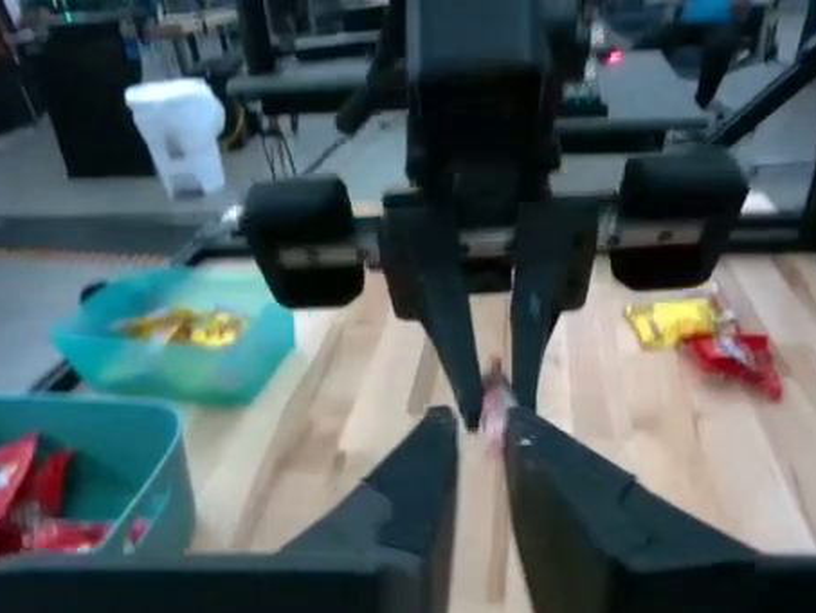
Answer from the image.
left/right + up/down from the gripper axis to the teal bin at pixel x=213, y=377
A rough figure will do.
left 7 inches; down 6 inches
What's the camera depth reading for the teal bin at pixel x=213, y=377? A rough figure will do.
19 inches
